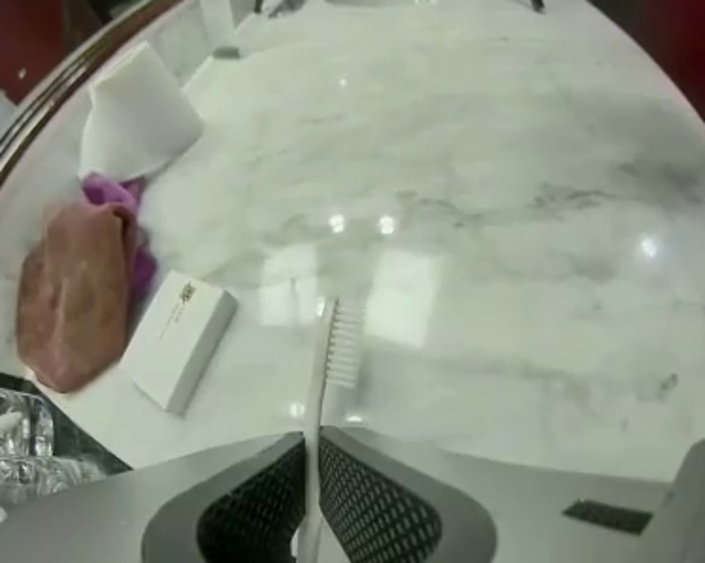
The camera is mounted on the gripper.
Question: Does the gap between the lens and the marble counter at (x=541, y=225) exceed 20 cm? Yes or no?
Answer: No.

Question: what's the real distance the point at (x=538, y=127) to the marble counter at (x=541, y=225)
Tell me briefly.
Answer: About 8.0 cm, straight-line.

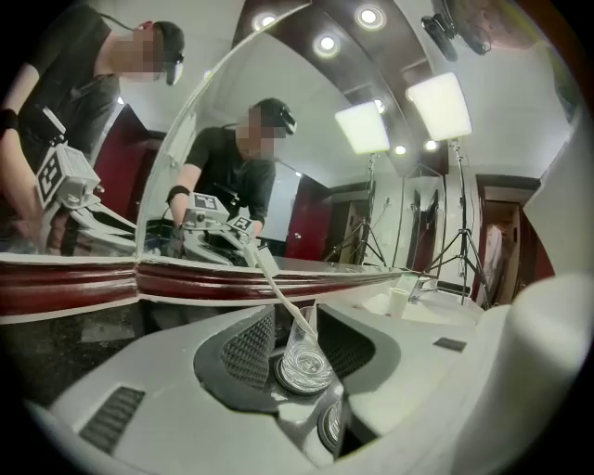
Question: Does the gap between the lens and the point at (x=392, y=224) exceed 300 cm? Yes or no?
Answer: No.

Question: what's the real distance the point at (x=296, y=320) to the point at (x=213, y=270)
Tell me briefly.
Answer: About 10.6 cm, straight-line.

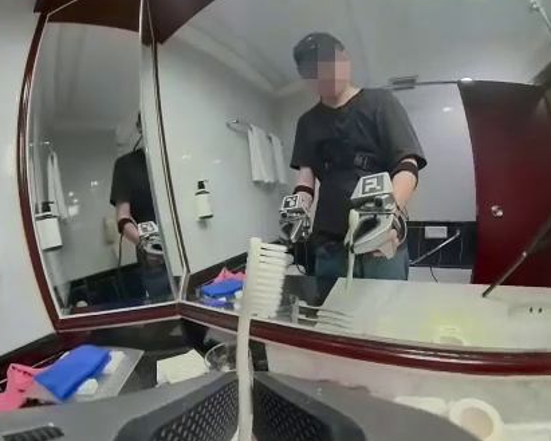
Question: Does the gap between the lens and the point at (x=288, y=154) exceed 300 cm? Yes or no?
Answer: No.

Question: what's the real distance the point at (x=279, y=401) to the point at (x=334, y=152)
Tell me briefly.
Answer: About 85.2 cm, straight-line.

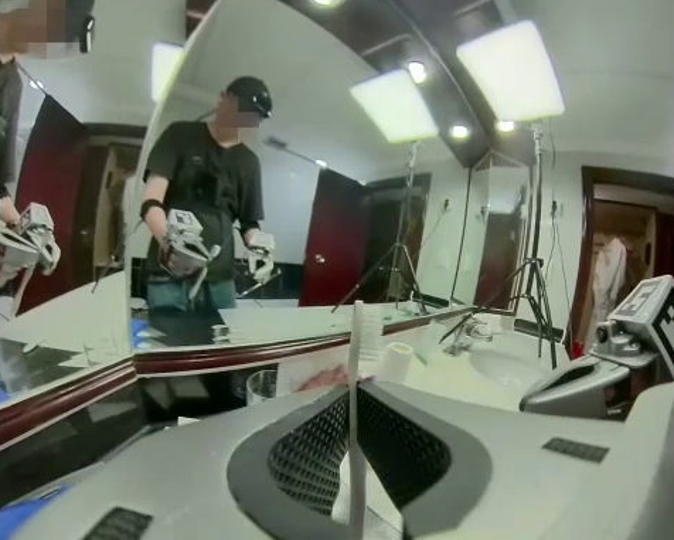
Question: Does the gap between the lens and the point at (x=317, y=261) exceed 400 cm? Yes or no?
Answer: No.

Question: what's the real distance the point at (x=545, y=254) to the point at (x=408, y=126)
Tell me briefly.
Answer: About 119.9 cm, straight-line.

